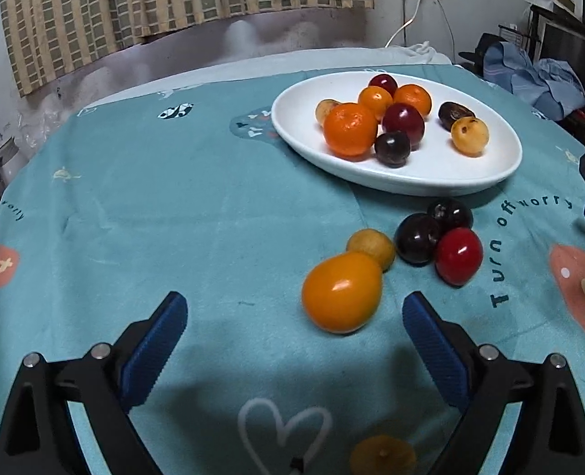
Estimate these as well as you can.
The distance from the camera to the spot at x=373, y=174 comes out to 16.8 cm.
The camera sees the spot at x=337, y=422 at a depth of 10.7 cm.
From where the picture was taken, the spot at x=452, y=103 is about 24.9 cm away.
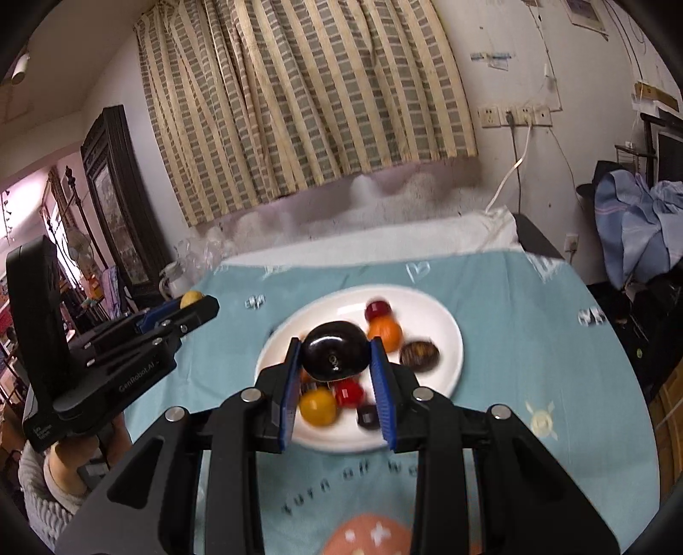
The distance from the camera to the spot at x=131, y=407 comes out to 32.9 cm.
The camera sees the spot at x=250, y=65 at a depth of 72.9 cm.
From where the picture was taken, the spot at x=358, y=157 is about 90.9 cm away.
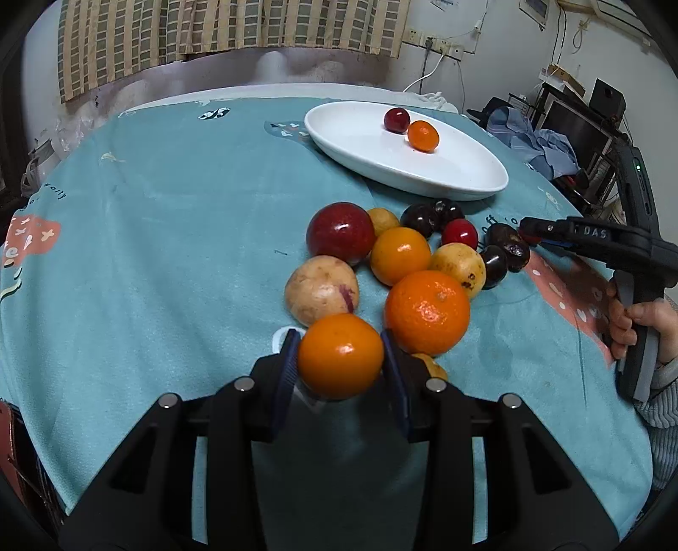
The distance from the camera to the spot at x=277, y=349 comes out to 12.6 cm.
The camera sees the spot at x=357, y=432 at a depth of 10.1 cm.
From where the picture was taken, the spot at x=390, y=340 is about 10.6 cm away.
